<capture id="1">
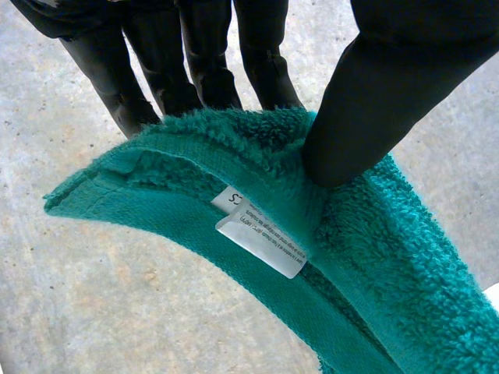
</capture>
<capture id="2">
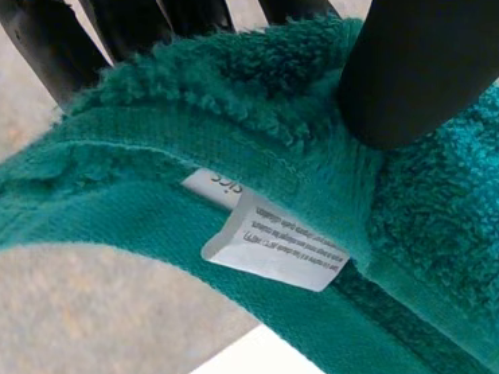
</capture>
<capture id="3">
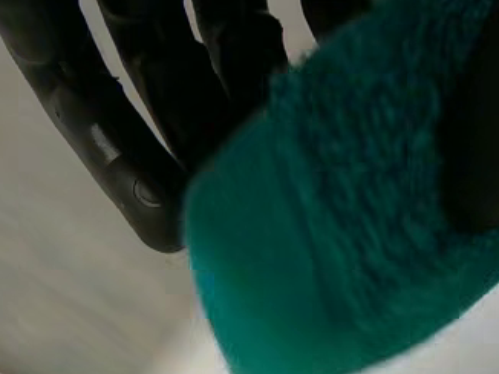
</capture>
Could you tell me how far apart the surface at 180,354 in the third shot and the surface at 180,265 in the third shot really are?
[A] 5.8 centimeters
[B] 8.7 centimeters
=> B
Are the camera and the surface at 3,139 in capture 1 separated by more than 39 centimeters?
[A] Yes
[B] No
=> A
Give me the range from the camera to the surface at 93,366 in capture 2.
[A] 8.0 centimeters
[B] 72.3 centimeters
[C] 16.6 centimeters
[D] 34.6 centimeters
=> B
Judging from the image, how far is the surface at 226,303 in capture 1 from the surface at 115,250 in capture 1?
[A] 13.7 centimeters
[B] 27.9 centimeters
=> B
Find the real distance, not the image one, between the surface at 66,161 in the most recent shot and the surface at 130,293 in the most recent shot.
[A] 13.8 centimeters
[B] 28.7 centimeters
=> A
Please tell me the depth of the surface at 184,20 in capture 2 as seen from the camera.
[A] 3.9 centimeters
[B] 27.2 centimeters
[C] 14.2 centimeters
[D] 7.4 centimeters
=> C
